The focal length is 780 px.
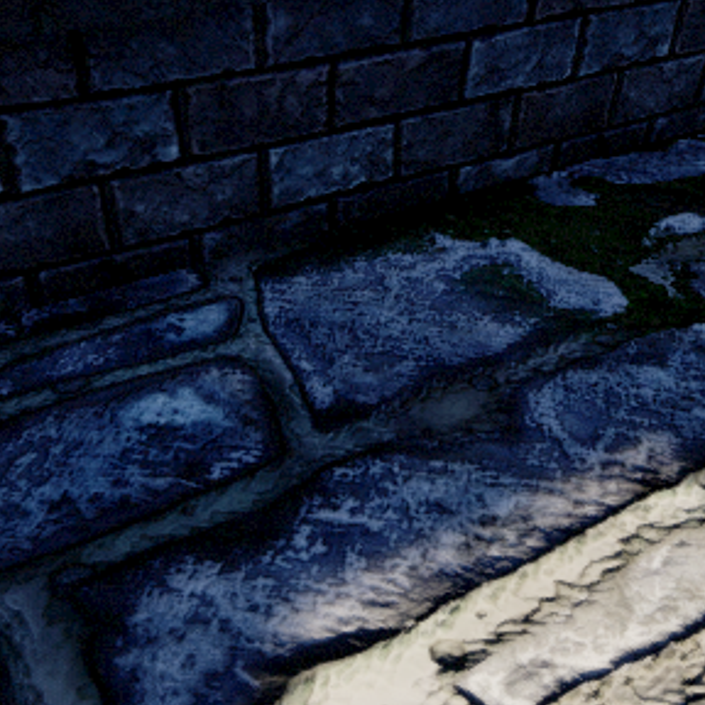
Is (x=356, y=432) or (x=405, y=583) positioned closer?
(x=405, y=583)

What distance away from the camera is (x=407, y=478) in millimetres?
1241

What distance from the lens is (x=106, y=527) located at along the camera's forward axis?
1.12 meters

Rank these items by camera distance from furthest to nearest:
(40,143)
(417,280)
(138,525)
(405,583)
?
1. (417,280)
2. (40,143)
3. (138,525)
4. (405,583)

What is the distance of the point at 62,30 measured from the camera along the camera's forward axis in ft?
4.90

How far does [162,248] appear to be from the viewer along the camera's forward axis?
1793 millimetres

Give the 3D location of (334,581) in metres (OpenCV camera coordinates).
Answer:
(-0.03, 0.32, 1.05)

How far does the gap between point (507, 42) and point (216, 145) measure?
798 mm

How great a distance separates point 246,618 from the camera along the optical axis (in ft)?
3.24

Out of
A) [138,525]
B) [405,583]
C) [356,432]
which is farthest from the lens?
[356,432]

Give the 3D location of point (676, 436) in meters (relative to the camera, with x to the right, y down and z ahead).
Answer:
(0.54, 0.15, 1.36)

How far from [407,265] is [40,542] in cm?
108

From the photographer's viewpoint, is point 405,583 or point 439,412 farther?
point 439,412

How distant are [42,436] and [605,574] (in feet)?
3.04

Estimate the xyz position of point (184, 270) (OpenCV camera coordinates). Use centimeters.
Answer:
(-39, -17, 184)

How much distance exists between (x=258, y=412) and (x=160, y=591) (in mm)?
432

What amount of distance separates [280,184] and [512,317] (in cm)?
62

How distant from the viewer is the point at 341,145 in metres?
1.96

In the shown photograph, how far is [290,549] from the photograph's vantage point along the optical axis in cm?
110

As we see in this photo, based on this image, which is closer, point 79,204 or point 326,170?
point 79,204

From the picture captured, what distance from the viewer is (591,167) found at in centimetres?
242

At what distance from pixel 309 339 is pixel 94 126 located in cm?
58

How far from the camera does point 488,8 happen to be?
2032 mm
